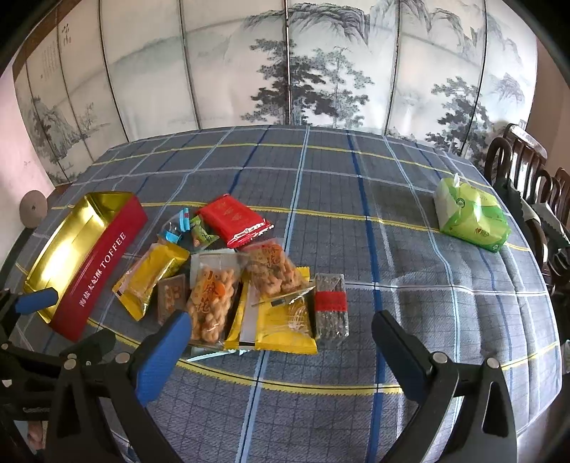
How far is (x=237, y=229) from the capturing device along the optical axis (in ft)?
0.833

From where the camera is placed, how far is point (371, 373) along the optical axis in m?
0.157

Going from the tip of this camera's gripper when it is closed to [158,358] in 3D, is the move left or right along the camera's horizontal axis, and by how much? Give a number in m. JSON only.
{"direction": "left", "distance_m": 0.049}

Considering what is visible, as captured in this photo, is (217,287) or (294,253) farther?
(294,253)

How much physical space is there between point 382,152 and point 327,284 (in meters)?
0.394

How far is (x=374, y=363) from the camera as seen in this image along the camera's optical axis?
0.537 ft

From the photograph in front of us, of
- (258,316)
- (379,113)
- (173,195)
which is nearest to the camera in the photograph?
(258,316)

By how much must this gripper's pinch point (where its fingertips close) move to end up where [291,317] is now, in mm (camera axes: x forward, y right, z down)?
(49, 8, 23)

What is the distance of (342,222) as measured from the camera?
284mm

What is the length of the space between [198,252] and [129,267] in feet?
0.374

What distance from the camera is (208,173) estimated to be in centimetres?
37.9

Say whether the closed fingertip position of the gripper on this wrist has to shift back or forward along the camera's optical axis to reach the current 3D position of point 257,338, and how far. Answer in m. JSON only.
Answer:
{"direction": "forward", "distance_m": 0.032}

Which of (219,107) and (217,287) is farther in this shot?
(219,107)

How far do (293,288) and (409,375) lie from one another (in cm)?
13.3

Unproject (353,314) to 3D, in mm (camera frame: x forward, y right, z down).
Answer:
(200, 72, 67)

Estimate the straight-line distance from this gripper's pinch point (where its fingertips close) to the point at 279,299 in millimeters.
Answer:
49

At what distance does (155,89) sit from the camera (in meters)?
0.787

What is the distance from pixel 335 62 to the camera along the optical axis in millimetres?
670

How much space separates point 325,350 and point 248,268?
4.15 inches

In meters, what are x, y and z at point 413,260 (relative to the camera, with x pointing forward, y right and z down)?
(0.231, 0.162, 0.017)

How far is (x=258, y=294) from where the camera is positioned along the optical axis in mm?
188

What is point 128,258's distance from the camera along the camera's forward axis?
0.255 m

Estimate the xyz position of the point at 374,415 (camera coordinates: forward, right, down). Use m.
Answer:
(0.130, 0.079, 0.141)

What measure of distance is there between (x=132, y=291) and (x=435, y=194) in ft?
1.542

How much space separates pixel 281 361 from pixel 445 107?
4.137 ft

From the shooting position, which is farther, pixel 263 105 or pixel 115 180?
pixel 263 105

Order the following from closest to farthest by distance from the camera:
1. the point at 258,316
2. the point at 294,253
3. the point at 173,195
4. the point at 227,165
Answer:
the point at 258,316 < the point at 294,253 < the point at 173,195 < the point at 227,165
